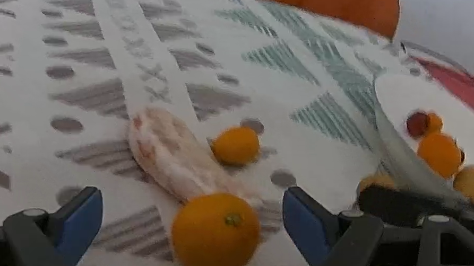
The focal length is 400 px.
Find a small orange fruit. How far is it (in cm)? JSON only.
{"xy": [214, 228], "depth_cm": 15.3}
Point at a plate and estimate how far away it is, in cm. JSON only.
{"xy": [400, 94], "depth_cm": 34.5}
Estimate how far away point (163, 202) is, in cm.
19.3
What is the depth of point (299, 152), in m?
0.26
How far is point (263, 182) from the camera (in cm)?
22.9
